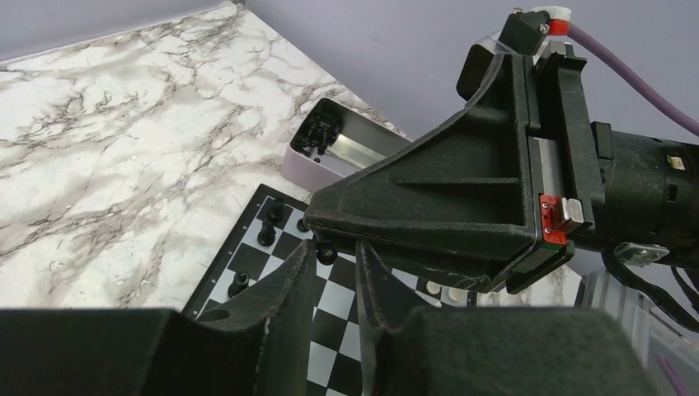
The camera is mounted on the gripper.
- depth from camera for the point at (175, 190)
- Roughly 384 millimetres.
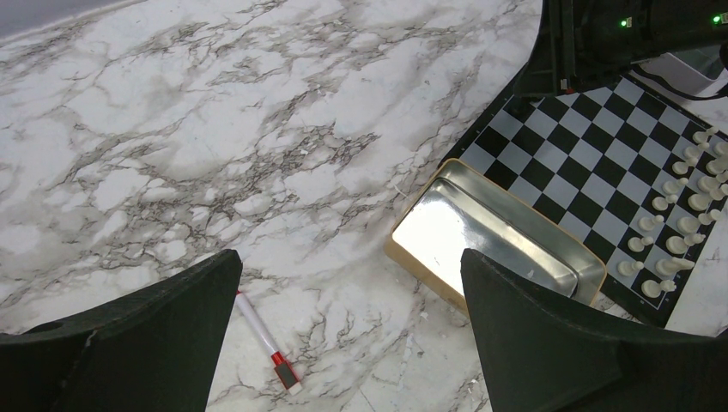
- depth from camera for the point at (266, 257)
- Roughly 383 millimetres.
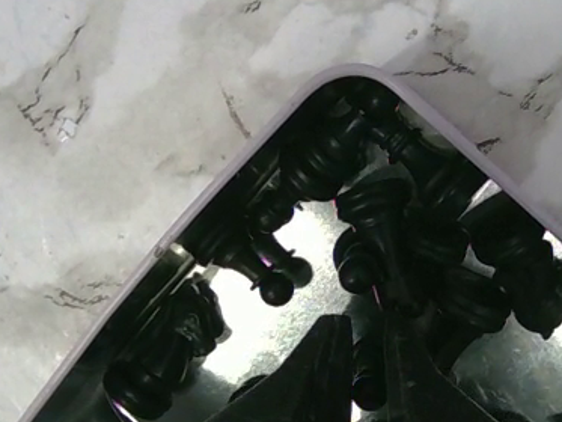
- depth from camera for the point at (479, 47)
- Roughly 148 millimetres.
